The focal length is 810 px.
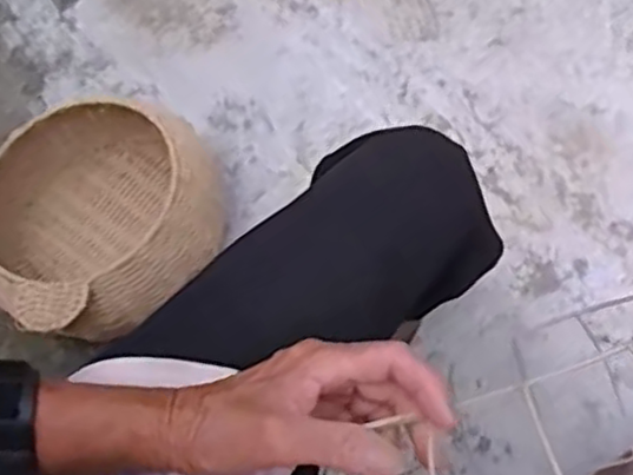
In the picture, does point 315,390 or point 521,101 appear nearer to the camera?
point 315,390

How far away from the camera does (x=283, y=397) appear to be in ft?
1.25

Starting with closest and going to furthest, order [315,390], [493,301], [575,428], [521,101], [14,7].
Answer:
1. [315,390]
2. [575,428]
3. [493,301]
4. [521,101]
5. [14,7]

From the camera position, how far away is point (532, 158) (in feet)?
3.61

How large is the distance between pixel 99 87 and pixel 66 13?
0.571 ft

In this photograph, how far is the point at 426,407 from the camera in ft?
1.26

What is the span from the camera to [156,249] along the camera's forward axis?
929 mm

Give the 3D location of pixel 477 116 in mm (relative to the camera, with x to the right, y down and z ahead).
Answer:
(226, -169, 1136)

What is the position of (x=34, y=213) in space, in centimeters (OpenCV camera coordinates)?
(-38.2, -3.2, 111.5)

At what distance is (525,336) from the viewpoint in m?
0.99

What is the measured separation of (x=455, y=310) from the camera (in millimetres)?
985

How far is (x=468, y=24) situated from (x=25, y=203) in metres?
0.70

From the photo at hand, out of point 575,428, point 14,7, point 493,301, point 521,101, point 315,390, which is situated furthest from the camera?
point 14,7

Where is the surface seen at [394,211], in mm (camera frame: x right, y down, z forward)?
(50, -16, 519)

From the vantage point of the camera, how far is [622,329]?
96.9 centimetres

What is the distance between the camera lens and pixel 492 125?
1131mm

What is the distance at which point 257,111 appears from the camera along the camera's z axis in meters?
1.17

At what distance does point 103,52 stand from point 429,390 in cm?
102.4

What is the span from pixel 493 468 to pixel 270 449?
592mm

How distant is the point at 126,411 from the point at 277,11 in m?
0.99

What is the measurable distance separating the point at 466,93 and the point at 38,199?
0.61 metres

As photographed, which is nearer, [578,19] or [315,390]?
[315,390]

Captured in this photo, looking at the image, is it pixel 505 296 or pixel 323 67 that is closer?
pixel 505 296
